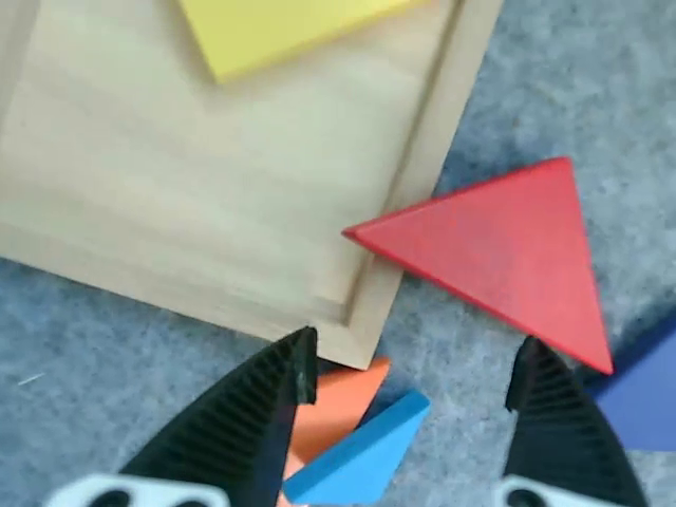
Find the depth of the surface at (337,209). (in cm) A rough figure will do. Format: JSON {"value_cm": 13}
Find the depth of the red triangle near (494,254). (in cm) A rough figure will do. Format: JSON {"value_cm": 13}
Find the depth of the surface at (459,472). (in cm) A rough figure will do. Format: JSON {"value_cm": 15}
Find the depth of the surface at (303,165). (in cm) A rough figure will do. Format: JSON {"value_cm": 13}
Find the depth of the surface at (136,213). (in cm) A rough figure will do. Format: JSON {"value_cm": 13}
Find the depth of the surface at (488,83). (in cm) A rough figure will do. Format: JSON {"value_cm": 14}
